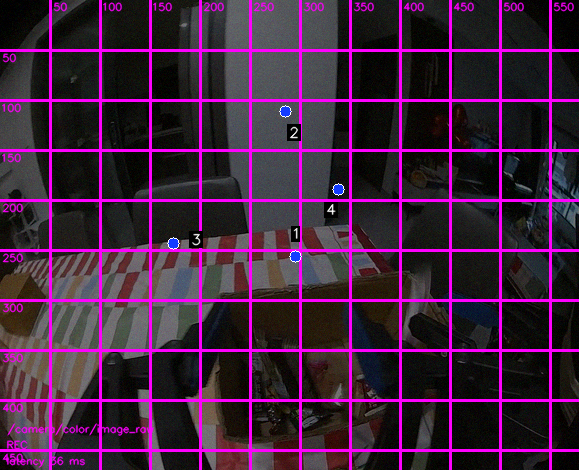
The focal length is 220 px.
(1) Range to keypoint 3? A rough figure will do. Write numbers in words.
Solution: five hundred thirty-seven millimetres
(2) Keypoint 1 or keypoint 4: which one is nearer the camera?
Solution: keypoint 1
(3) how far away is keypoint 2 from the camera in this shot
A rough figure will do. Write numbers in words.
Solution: one thousand forty-nine millimetres
